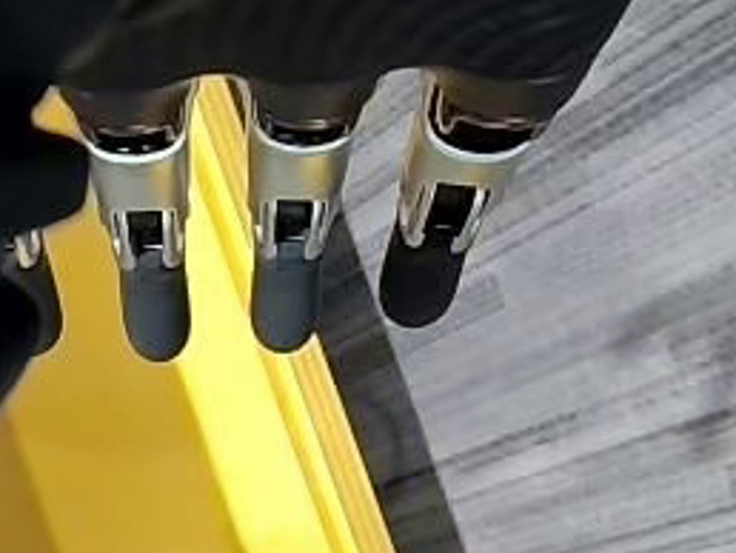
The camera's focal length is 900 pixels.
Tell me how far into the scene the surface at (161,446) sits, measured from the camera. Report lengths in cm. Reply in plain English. The depth of the surface at (161,446) is 59.1 centimeters.
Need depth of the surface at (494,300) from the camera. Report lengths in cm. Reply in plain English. From where the picture was taken, the surface at (494,300) is about 68.2 centimeters away.
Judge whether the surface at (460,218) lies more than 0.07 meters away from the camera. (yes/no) yes
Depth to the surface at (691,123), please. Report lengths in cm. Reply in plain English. The camera is separated from the surface at (691,123) by 62.0 centimeters.
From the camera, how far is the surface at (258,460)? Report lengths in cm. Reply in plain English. The surface at (258,460) is at a depth of 54.2 centimeters.
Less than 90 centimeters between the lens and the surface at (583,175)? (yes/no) yes
